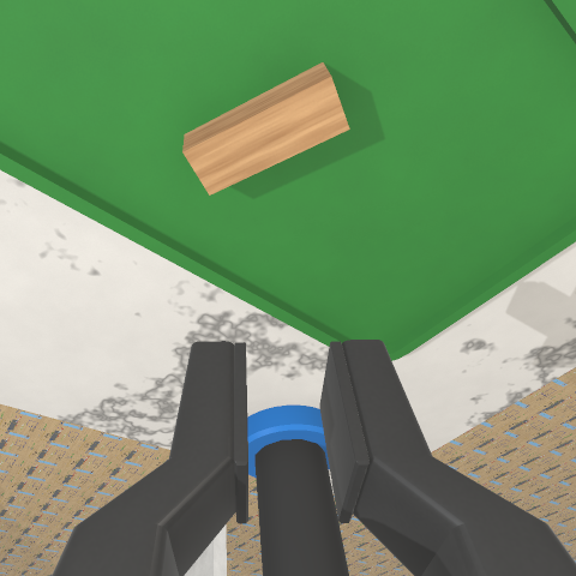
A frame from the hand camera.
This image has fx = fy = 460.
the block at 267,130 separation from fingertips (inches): 4.7
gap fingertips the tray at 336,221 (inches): 6.1
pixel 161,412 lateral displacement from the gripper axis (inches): left by 2.7
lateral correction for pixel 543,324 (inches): right by 7.6
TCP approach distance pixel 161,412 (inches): 5.7
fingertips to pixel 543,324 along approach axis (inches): 6.0
